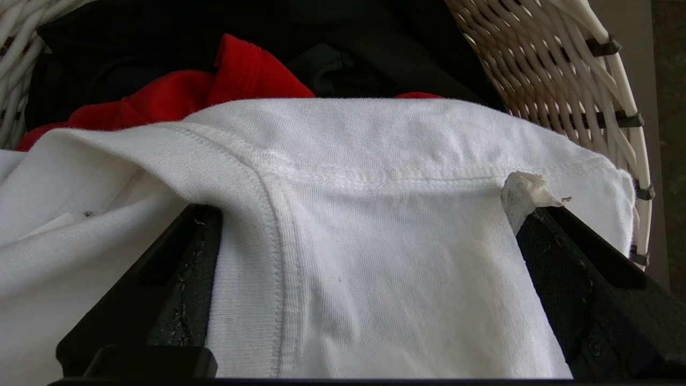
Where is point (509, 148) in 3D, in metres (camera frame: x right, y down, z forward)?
(0.061, -0.017, 0.130)

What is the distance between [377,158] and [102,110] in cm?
10.7

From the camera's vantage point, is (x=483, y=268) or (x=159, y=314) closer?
(x=159, y=314)

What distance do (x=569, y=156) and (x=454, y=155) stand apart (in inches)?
1.99

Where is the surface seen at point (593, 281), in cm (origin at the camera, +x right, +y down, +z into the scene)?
(5.4, 1.9, 7.6)

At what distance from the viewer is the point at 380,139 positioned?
0.117 meters

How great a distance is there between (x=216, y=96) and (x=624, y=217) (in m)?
0.159

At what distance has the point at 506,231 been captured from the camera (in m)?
0.119

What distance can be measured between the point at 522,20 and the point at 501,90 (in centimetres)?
6.4

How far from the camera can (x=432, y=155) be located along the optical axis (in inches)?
4.70

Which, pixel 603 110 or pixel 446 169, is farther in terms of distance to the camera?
pixel 603 110

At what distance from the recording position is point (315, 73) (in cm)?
14.9

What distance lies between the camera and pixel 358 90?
6.50 inches

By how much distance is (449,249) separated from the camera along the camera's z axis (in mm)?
118

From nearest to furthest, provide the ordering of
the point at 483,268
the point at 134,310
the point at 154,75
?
the point at 134,310 → the point at 483,268 → the point at 154,75

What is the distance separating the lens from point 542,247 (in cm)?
9.5

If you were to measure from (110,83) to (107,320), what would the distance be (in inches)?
5.21

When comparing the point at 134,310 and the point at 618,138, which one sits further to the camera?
the point at 618,138

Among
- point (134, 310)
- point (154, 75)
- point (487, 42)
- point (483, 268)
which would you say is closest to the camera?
point (134, 310)

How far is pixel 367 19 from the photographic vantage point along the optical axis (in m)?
0.164

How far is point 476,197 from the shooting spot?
120mm

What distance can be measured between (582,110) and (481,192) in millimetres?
106

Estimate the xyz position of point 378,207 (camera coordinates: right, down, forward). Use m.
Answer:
(0.010, 0.004, 0.112)
